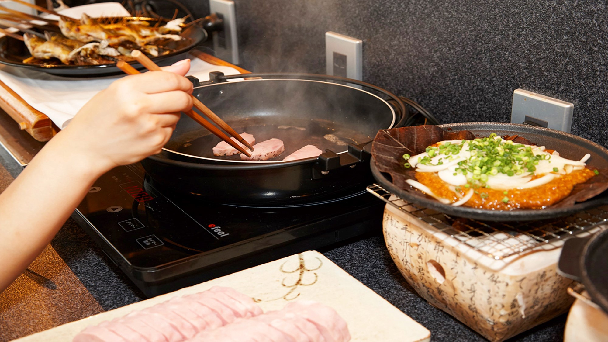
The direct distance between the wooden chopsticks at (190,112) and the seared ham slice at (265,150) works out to 7.8 in.
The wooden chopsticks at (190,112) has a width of 0.3 in.
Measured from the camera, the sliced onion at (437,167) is 28.1 in away.
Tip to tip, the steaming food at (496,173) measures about 6.6 in.
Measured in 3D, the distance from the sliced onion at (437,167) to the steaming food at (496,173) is 2.1 in.
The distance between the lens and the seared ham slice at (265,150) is 37.5 in.
